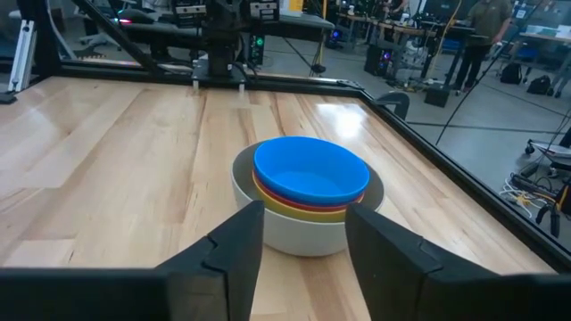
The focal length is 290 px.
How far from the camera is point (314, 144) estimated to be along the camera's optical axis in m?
0.355

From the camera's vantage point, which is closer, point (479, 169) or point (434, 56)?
point (479, 169)

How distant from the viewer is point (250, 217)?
8.9 cm

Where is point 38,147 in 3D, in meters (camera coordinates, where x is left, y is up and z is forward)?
(0.332, 0.022, 0.391)

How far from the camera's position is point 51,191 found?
1.048 feet

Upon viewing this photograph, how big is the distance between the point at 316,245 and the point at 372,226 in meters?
0.186

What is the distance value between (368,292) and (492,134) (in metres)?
4.195

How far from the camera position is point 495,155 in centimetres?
292.7

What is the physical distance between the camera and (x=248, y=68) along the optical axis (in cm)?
77.9

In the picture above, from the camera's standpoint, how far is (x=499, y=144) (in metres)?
3.191

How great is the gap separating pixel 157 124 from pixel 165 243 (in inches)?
11.00

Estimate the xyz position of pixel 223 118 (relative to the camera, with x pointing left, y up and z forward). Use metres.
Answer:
(0.113, 0.086, 0.551)

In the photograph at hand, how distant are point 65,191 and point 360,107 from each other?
61.2cm

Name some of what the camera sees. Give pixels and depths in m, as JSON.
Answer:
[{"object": "yellow bowl", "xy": [307, 215], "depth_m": 0.252}, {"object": "blue bowl", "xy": [312, 169], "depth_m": 0.353}, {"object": "red bowl", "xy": [290, 203], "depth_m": 0.255}, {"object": "grey bowl", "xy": [303, 240], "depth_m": 0.256}]

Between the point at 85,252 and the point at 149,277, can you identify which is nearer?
the point at 149,277

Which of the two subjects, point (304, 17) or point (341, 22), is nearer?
point (304, 17)

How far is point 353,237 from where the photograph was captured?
0.096 meters

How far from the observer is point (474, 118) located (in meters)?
3.892
